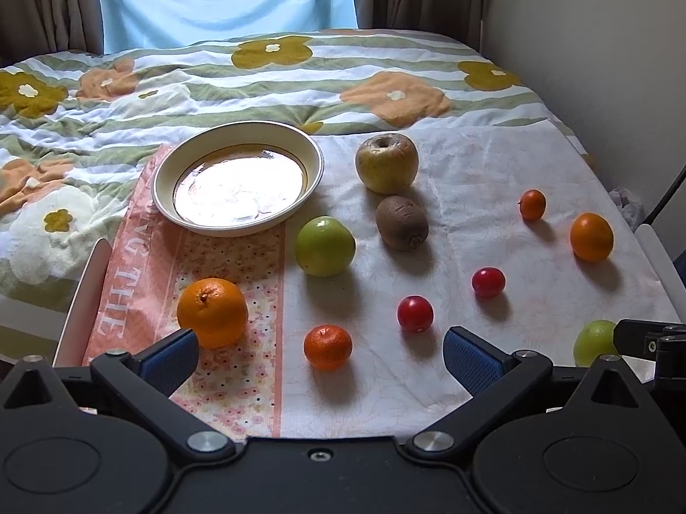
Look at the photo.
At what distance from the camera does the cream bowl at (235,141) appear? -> 0.504 meters.
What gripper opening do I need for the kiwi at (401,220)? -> 0.051 meters.
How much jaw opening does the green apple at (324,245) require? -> 0.055 meters.
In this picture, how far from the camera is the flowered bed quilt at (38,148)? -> 0.873 meters.
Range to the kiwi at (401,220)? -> 0.377 meters.
